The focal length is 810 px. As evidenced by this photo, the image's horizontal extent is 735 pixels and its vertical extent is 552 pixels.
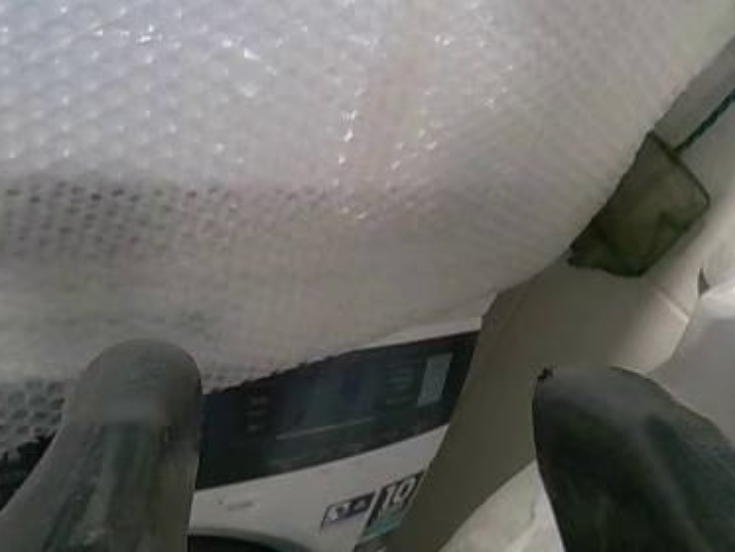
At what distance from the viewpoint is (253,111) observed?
275mm

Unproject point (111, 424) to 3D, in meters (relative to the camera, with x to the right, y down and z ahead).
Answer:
(-0.024, 0.014, 0.073)

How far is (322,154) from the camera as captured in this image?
303 mm

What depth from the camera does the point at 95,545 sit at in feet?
0.194

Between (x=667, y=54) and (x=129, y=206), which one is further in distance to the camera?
(x=667, y=54)

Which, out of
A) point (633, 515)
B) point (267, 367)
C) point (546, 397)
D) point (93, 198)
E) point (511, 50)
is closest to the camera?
point (633, 515)

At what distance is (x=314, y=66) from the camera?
0.276 metres

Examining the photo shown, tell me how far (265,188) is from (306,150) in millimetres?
21

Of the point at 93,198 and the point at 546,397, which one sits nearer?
the point at 546,397

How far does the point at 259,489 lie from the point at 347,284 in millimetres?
184

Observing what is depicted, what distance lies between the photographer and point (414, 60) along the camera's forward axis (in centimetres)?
29.9

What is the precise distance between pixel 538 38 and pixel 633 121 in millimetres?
116

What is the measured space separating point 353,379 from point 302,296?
0.483 feet

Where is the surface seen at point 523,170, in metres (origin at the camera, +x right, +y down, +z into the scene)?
(0.073, -0.050, 0.387)

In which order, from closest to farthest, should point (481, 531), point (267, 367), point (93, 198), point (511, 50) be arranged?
point (93, 198) < point (511, 50) < point (267, 367) < point (481, 531)

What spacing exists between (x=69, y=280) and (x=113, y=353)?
0.711ft

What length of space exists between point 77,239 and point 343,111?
10.8cm

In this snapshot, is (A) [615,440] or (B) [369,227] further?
(B) [369,227]

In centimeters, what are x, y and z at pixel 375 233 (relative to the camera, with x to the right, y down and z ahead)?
(0.3, -1.8, 35.0)

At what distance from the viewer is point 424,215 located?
36.2cm

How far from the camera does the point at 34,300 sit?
29.1cm

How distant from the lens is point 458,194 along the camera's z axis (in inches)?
14.46

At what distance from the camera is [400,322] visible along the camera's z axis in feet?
1.367
